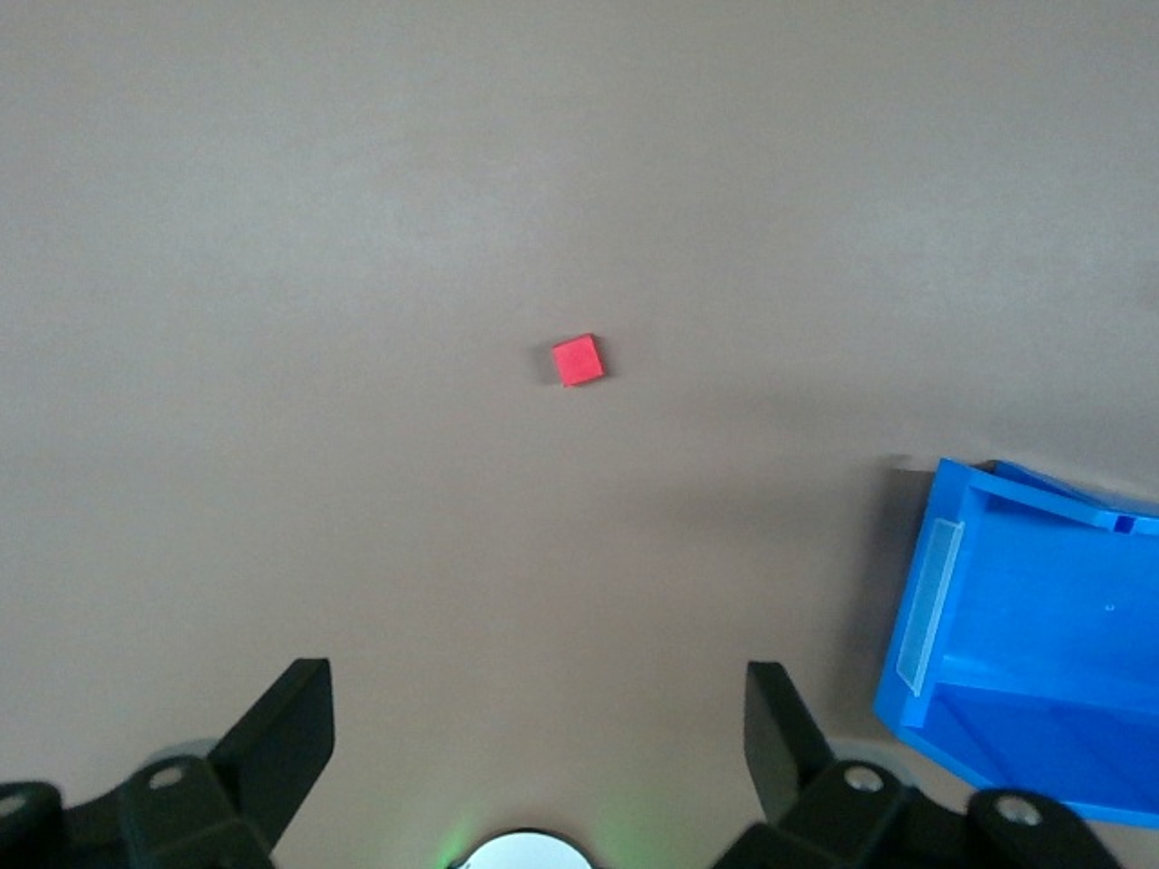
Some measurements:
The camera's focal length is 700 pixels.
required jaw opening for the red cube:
39 mm
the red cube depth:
585 mm
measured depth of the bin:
652 mm
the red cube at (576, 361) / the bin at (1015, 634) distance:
484 mm
